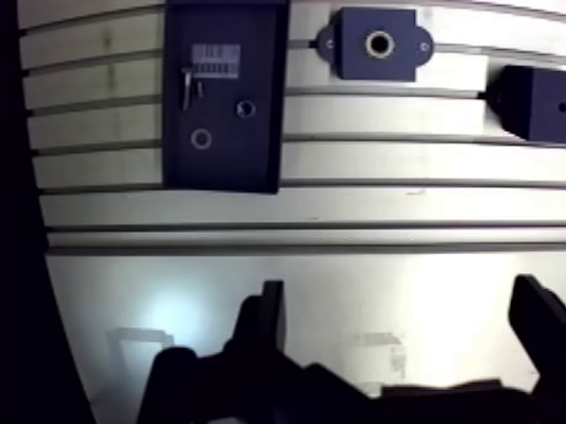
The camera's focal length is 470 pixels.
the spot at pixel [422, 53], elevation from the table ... 0.6 inches.
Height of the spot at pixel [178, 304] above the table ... 0.0 inches.
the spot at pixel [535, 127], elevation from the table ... 2.8 inches.
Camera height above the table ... 19.7 inches.
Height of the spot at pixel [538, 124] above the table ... 2.8 inches.
